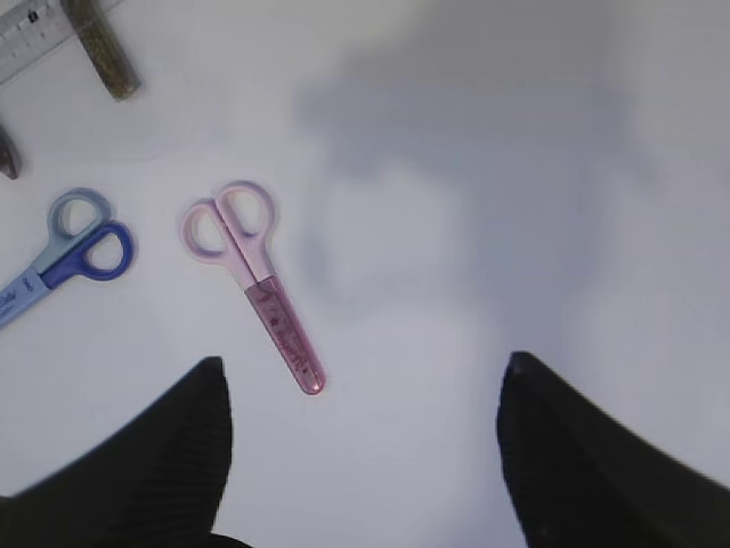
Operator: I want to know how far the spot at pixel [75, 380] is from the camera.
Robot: 0.331 m.
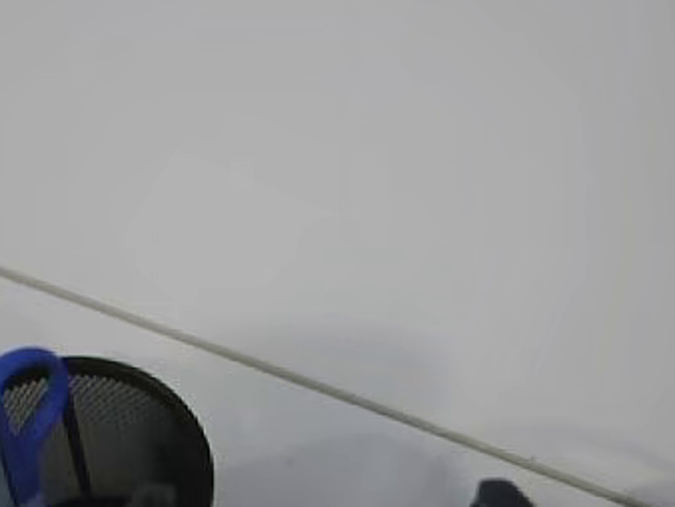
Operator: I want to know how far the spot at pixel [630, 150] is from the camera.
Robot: 0.500 m.
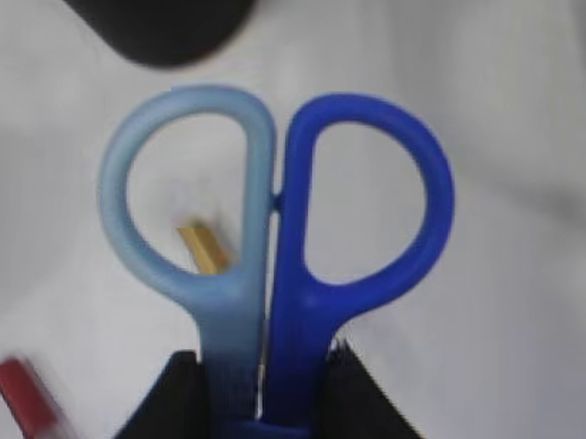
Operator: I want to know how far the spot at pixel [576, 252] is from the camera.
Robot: 0.259 m.
